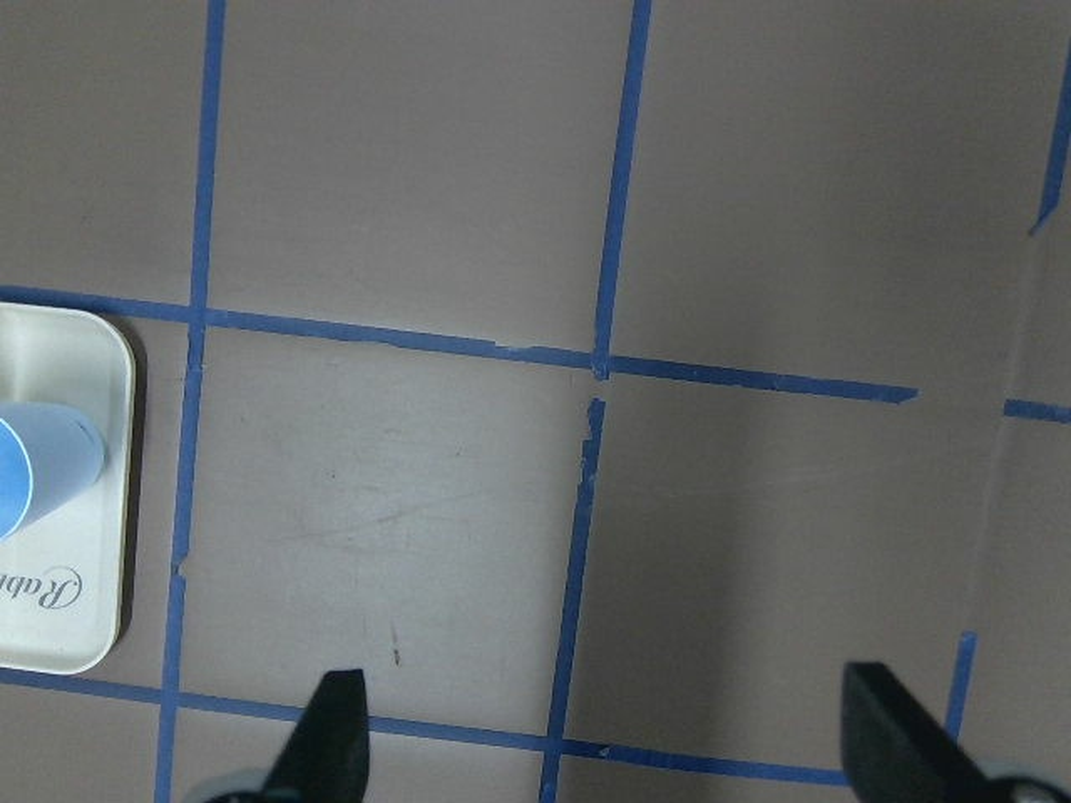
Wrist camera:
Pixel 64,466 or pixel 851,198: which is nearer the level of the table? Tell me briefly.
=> Pixel 851,198 is lower.
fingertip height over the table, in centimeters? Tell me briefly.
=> The tips are 30.6 centimeters up.
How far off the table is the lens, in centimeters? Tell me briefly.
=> The camera is at 45.9 centimeters.
